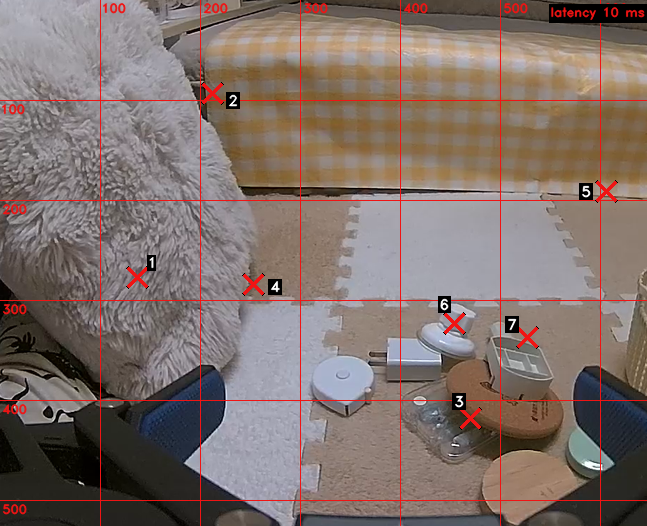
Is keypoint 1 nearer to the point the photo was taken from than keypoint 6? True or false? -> True
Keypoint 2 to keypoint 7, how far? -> Close to 55.0 centimeters.
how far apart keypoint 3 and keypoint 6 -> Around 10.3 centimeters.
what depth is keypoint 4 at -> Approximately 59.1 centimeters.
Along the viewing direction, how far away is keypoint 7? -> Maybe 47.4 centimeters.
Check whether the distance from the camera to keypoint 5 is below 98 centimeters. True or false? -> True
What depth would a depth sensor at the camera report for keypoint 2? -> 74.1 centimeters, roughly.
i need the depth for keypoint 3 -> Estimated at 36.0 centimeters.
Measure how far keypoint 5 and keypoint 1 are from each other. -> Around 69.7 centimeters.
